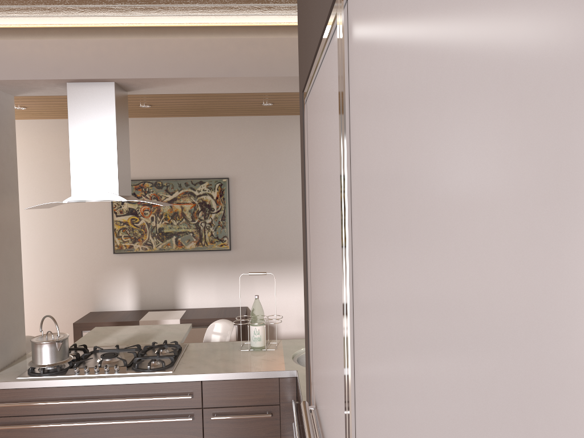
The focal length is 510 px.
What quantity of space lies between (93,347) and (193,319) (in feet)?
6.88

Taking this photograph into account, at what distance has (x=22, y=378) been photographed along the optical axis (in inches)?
102

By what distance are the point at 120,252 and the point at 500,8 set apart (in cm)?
567

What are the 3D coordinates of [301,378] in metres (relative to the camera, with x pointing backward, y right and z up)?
(-2.49, 0.05, -0.79)

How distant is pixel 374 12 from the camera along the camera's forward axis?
1.44 ft

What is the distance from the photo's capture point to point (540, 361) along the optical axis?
0.18 metres

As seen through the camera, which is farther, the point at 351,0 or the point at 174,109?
the point at 174,109

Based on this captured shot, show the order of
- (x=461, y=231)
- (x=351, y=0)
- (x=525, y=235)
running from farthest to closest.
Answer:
(x=351, y=0)
(x=461, y=231)
(x=525, y=235)

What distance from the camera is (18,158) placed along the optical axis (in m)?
5.44

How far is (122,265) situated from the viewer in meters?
5.54

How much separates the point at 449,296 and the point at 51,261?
5898 mm

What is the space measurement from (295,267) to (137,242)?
1.76 meters

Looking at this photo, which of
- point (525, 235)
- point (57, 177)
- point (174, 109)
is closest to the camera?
point (525, 235)

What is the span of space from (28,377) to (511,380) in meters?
2.89

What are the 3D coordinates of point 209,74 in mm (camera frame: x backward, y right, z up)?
(-2612, -429, 747)

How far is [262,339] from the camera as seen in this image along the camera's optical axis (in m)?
2.96

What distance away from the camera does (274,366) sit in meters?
2.69

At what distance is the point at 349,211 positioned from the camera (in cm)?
59

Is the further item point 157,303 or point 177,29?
point 157,303

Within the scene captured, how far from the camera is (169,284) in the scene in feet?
18.3

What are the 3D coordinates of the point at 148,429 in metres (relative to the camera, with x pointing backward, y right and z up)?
(-2.60, -0.74, -1.08)

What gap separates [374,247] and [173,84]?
2520 millimetres

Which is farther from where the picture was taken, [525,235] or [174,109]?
[174,109]
